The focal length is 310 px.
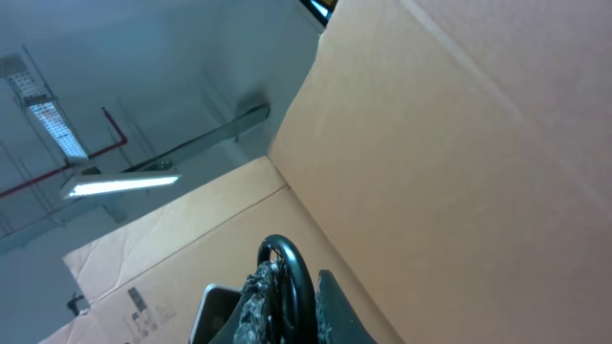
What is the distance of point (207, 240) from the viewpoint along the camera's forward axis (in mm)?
1080

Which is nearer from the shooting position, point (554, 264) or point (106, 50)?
point (554, 264)

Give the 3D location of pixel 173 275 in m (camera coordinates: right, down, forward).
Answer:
(-0.429, 0.348, 1.019)

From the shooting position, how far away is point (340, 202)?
33.42 inches

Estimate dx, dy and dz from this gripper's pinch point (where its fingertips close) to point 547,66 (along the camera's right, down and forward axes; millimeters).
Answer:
(283, -156, 261)

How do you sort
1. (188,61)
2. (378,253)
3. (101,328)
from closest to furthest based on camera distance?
(378,253), (101,328), (188,61)

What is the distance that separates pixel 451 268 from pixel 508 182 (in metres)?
0.253

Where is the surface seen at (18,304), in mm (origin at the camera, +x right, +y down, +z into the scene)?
(-3191, 1501, 3453)

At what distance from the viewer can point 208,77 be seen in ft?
11.992

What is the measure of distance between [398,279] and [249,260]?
1.621ft

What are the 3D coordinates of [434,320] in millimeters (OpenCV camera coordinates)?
(323, 370, 758)

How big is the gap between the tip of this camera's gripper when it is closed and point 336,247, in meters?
0.926

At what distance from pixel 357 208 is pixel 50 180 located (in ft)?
13.864

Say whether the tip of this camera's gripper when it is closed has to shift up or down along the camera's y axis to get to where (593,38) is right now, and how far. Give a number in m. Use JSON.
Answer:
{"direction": "up", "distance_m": 0.171}

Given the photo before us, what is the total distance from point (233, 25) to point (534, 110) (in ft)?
10.915

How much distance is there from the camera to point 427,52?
1.508ft

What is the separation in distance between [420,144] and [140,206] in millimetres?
4458

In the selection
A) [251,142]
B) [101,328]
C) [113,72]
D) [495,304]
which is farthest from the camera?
[251,142]

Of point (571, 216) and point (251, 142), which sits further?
point (251, 142)

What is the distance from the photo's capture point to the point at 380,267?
33.05 inches

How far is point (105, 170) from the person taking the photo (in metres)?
4.147

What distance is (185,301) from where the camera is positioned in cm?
98.4

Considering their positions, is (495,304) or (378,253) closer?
(495,304)

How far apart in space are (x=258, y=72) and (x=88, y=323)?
3.409 metres

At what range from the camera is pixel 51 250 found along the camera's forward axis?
377.7 centimetres

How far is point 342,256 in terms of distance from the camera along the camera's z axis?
985 millimetres

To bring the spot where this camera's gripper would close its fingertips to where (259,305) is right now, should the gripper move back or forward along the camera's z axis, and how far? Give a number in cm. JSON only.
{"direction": "back", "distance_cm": 2.6}
